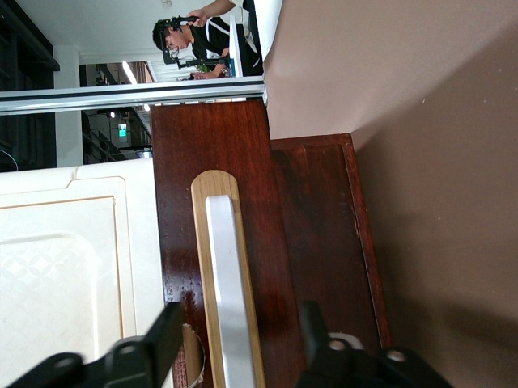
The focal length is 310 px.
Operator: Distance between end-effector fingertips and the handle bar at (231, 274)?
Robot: 15mm away.
